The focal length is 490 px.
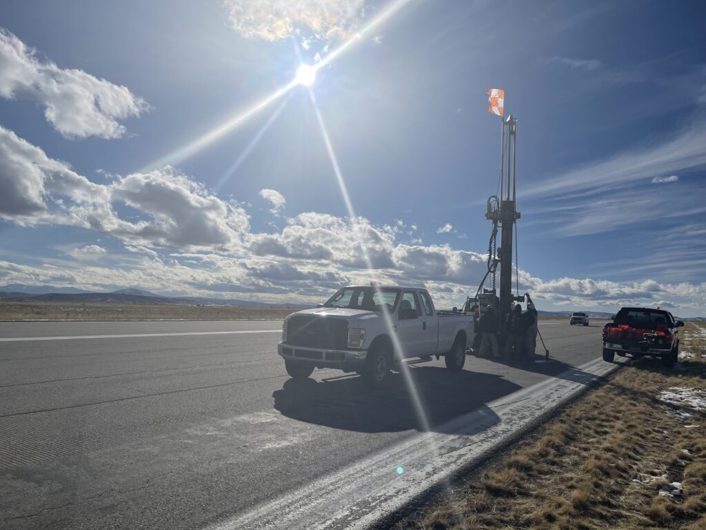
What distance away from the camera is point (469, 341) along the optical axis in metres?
12.9

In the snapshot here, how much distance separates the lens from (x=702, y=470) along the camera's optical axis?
4.99 m

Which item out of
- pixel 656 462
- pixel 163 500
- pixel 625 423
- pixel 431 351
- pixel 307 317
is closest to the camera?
pixel 163 500

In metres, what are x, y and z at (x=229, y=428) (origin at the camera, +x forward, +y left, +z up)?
(6.03, 1.52, -2.01)

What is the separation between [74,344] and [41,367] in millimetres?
4712

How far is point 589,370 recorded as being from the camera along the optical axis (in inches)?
541

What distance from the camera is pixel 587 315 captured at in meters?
57.5

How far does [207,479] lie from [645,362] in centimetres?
1636

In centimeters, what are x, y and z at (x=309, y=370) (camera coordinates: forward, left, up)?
(1013, 89, -217)

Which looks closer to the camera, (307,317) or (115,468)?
(115,468)

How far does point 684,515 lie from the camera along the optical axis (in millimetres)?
3994

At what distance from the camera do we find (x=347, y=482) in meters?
4.40

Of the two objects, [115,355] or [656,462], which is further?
[115,355]

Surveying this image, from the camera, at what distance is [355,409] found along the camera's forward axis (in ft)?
24.3

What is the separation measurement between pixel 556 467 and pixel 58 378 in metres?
8.36

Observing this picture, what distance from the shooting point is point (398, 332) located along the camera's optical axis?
390 inches

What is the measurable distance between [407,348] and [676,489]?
591 centimetres

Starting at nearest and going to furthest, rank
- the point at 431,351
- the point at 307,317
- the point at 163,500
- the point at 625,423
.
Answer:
the point at 163,500 → the point at 625,423 → the point at 307,317 → the point at 431,351

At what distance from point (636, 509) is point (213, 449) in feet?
13.0

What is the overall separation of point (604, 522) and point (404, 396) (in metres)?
4.99

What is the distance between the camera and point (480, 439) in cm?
598

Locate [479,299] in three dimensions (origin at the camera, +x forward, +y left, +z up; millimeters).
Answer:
(18781, -4834, -1304)

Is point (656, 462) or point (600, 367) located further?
point (600, 367)
